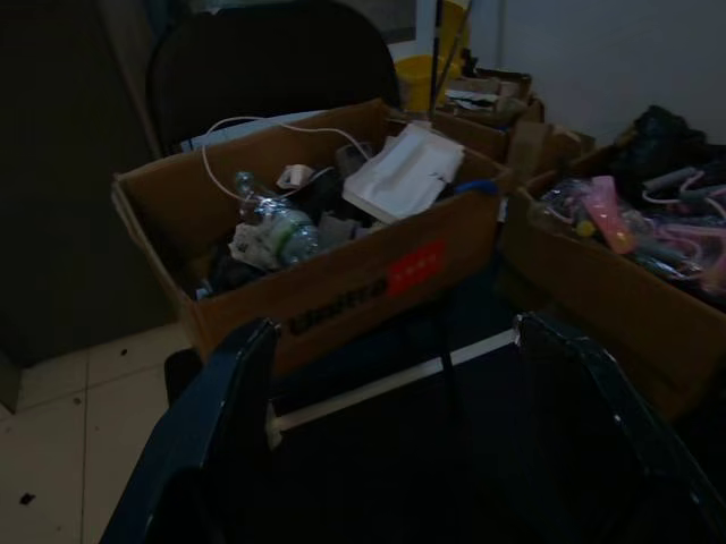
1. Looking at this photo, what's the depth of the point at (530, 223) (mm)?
That's 960 mm.
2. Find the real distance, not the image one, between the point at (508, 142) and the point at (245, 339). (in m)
It comes to 1.375 m.
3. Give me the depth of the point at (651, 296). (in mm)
Approximately 833 mm.
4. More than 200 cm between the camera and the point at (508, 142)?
No.
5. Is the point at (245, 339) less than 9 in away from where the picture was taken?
Yes.
